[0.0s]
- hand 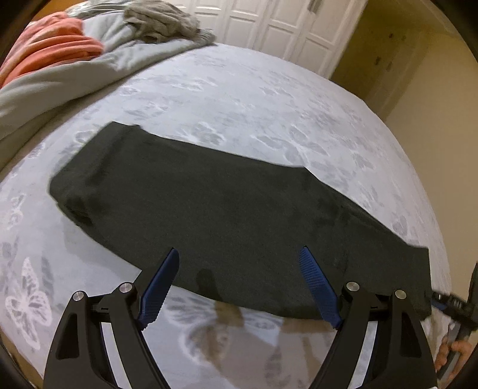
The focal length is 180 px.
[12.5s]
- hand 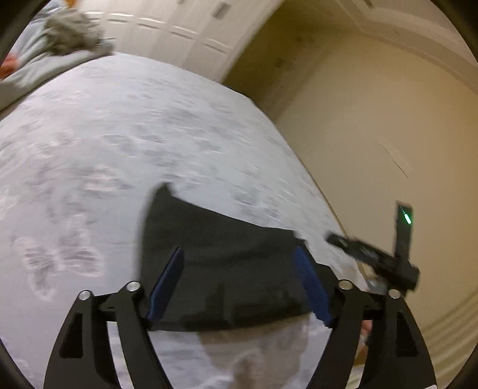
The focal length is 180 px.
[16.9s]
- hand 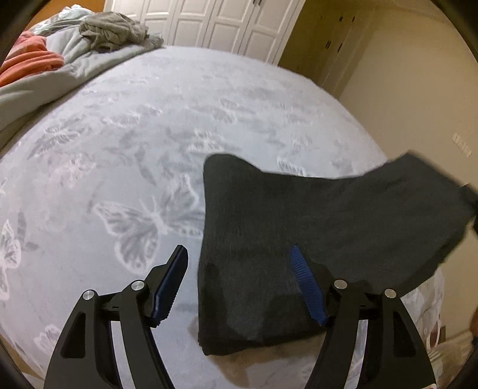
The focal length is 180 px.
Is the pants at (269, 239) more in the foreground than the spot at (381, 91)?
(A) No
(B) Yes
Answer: (B) Yes
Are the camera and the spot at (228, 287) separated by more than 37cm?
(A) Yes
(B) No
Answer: (B) No
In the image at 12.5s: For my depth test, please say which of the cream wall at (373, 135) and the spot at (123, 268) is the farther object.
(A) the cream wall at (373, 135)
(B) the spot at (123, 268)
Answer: (A) the cream wall at (373, 135)
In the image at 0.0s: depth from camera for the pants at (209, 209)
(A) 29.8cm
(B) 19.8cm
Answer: (B) 19.8cm
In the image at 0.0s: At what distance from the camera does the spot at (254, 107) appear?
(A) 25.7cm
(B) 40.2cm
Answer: (B) 40.2cm
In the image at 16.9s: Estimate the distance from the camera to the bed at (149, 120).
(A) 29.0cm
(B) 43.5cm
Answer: (A) 29.0cm
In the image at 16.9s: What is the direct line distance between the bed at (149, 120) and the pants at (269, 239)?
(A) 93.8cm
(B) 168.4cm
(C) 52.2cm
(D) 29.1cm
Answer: (D) 29.1cm
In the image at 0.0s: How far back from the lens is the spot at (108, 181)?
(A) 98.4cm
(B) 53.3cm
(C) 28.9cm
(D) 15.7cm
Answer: (D) 15.7cm
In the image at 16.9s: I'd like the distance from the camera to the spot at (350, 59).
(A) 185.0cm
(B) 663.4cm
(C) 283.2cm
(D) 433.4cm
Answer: (A) 185.0cm
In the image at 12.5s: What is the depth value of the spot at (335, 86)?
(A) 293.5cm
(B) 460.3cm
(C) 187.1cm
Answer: (C) 187.1cm
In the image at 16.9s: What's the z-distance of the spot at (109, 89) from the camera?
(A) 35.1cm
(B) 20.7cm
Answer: (A) 35.1cm
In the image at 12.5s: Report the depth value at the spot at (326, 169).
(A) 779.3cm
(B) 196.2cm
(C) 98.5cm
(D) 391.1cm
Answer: (B) 196.2cm
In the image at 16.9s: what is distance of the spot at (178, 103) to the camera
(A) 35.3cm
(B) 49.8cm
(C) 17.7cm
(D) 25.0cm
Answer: (A) 35.3cm
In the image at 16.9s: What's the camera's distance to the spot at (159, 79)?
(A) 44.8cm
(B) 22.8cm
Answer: (A) 44.8cm
